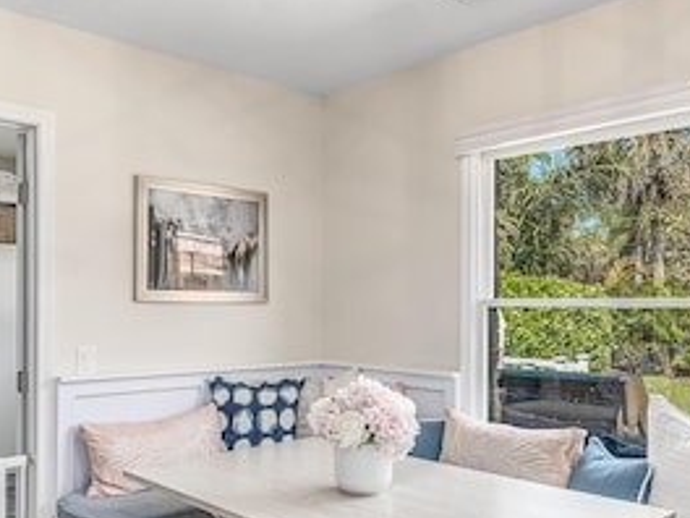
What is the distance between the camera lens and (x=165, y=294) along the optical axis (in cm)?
327

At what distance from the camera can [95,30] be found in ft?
10.1

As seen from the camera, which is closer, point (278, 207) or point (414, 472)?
point (414, 472)

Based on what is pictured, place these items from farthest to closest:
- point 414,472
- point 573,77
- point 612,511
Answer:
point 573,77 > point 414,472 > point 612,511

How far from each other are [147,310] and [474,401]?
1.53 m

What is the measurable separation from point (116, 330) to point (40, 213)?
59 centimetres

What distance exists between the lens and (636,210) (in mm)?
2744

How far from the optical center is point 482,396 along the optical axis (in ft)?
10.4

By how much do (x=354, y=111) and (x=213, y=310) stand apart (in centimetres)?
127

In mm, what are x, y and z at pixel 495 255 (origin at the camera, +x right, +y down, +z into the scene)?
(680, -10, 3218)

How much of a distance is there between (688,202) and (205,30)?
2029 mm

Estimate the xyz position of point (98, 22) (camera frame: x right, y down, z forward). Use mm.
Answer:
(-1006, -957, 2978)

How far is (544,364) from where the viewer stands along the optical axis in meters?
3.00

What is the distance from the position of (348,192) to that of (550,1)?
1439 millimetres

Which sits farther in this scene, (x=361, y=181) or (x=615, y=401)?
(x=361, y=181)

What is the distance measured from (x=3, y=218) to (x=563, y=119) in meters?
4.06

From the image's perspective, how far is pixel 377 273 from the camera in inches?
143

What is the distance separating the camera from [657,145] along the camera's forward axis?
268 centimetres

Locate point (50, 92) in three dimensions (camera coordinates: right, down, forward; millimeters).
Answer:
(-1205, -673, 2980)

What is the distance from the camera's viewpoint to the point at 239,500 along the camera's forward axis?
2.07 meters

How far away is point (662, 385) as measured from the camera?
260 centimetres

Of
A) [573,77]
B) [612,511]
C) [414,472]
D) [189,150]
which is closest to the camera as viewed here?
[612,511]
